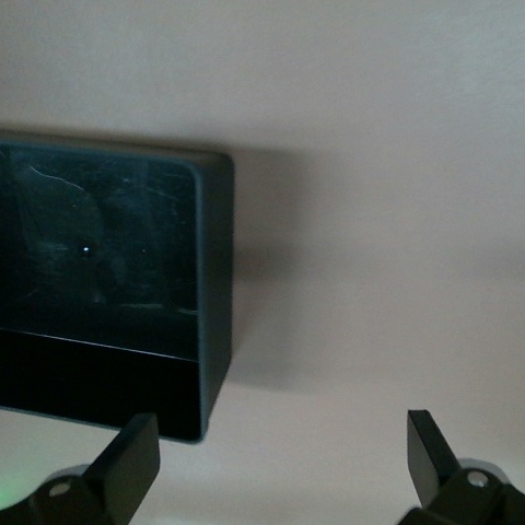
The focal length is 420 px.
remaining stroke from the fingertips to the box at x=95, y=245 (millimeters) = 251
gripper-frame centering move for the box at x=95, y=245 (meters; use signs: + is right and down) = [-0.19, -0.05]
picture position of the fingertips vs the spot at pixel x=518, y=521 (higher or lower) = higher
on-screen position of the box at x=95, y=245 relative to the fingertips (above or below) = above
